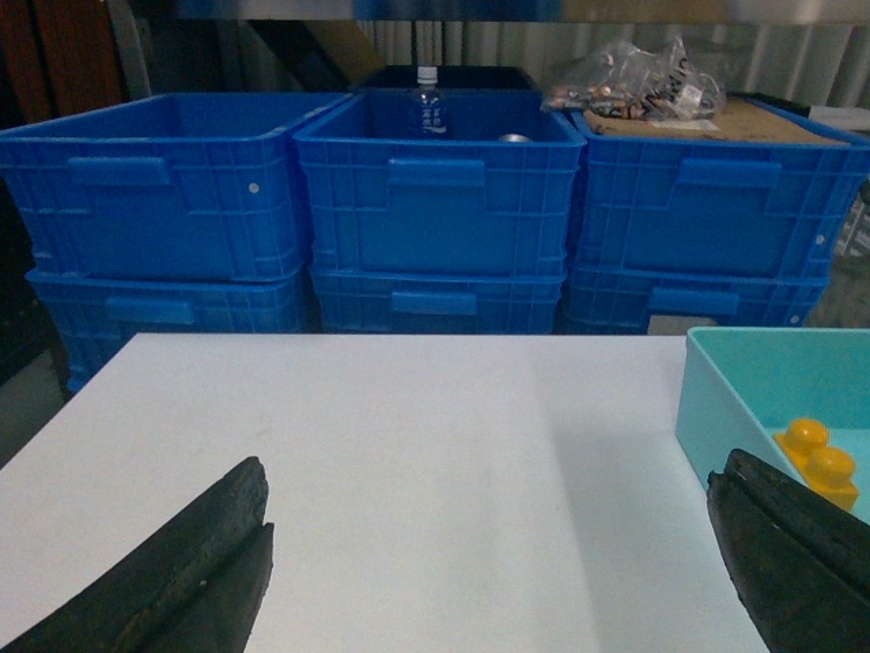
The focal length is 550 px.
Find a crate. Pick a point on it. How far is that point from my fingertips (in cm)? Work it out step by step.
Where the fingertips would meet: pixel (495, 464), depth: about 10.0 cm
Crate: pixel (180, 187), depth: about 56.7 cm
Ahead = object depth - fingertip depth = 56.7 - 10.0 = 46.7 cm
Right of the fingertips: about -28.6 cm
Down from the fingertips: about -18.2 cm
Straight-line distance = sqrt(ahead^2 + right^2 + down^2) = sqrt(46.7^2 + (-28.6)^2 + (-18.2)^2) = 57.7 cm
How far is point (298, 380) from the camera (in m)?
0.559
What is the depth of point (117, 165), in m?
0.551
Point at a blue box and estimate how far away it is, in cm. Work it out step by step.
Pixel: (358, 302)
Opposite edges: (320, 300), (555, 308)
Size in the image = sqrt((555 - 320)^2 + (308 - 300)^2) = 235 px
Real size: about 29.2 cm
Depth = focal length * real size / size in the image = 550 * 29.2 / 235 = 68.3 cm
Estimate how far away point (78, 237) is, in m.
0.609
